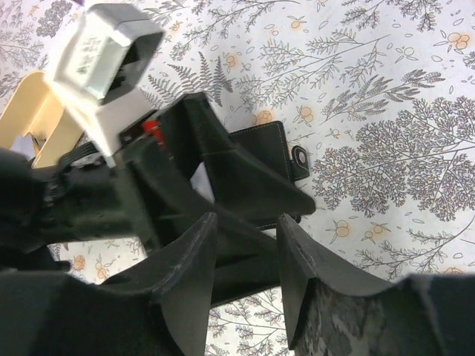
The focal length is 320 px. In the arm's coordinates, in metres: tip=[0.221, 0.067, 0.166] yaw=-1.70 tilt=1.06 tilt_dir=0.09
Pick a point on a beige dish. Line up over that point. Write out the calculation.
Beige dish: pixel (35, 118)
Spot straight below the gripper: (311, 225)
Offset right in the picture ~ -0.379 m
Offset up in the picture ~ 0.151 m
Picture right, in the arm's axes = (cos(yaw), sin(yaw)) = (cos(-1.70), sin(-1.70)) = (-0.129, -0.992)
Picture up, in the arm's axes = (-sin(yaw), cos(yaw)) = (0.992, -0.129)
Move = offset right * picture right + offset up * picture up = -0.379 * (-0.129, -0.992) + 0.151 * (0.992, -0.129) = (0.199, 0.356) m
Target = tip + move = (0.221, 0.067) + (0.199, 0.356) = (0.420, 0.423) m
Length of the move = sqrt(0.199**2 + 0.356**2) = 0.408 m
Already lined up (within 0.02 m)? 0.408 >= 0.02, so no
